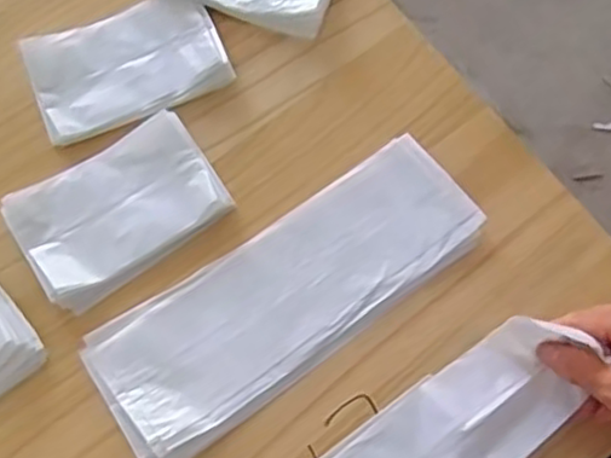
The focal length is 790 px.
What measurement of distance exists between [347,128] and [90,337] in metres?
0.217

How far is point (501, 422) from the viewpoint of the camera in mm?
469

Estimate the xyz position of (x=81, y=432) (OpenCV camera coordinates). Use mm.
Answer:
(-135, 123, 481)

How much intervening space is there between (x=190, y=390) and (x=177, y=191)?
0.422 ft

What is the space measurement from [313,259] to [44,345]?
0.177 m

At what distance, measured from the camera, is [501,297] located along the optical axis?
1.671ft

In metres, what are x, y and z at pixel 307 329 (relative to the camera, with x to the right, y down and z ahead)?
(0.002, 0.063, 0.496)

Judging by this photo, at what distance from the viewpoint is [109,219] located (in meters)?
0.517

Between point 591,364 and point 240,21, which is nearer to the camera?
point 591,364

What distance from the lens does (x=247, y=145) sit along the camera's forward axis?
1.777 feet

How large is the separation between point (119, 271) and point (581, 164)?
71.9 cm

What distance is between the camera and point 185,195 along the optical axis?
20.28 inches

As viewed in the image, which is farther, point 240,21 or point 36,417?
point 240,21

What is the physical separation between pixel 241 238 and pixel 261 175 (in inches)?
1.83

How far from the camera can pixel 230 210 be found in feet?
1.725

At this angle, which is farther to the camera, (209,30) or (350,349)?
(209,30)

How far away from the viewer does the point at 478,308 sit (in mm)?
504

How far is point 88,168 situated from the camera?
0.524 m

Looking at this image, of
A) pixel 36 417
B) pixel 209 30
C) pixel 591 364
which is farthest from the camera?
pixel 209 30

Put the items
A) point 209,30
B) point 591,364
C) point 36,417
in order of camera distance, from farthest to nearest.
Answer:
point 209,30 → point 36,417 → point 591,364

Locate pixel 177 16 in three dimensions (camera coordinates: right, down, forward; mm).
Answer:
(-91, -151, 563)

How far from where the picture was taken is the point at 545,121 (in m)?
1.044

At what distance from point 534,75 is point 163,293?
0.718 m
